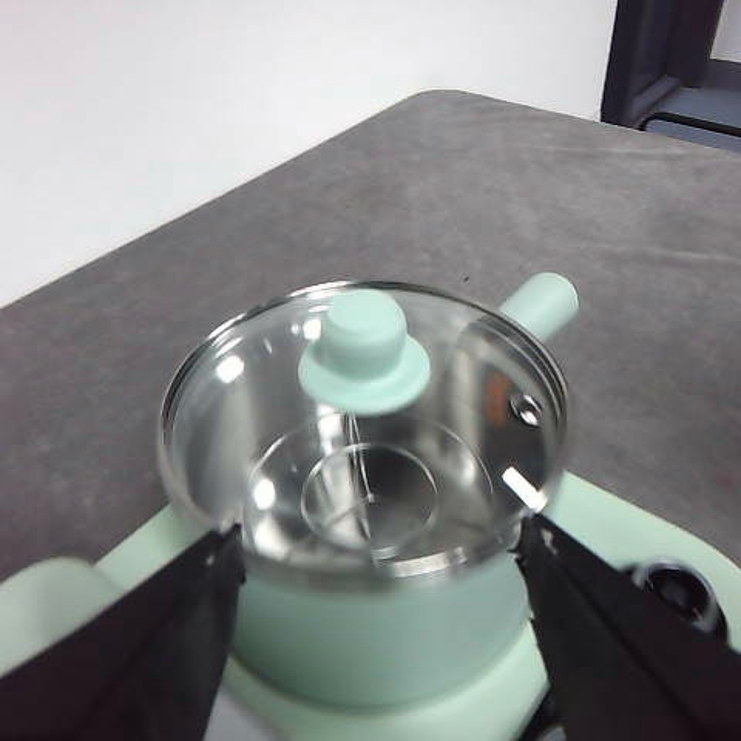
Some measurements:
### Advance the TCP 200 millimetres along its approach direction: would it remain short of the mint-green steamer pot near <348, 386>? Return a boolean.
false

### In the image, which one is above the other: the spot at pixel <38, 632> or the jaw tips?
the jaw tips

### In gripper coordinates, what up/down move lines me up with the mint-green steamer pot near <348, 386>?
down by 22 millimetres

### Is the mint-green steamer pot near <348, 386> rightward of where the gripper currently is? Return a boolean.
false

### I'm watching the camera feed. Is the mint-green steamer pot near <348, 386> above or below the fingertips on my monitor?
above

